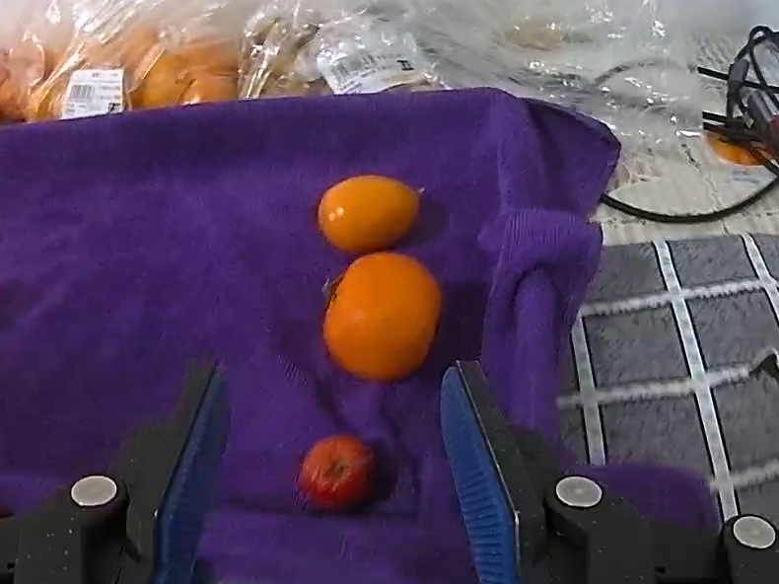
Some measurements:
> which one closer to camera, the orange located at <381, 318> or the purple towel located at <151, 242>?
I'd say the orange.
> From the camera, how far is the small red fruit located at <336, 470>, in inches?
The camera is 6.6 inches from the small red fruit located at <336, 470>.
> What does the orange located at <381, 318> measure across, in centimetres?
I'd estimate 3.5 centimetres.
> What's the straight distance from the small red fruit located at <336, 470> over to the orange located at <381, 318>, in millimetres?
Roughly 49 millimetres in a straight line.
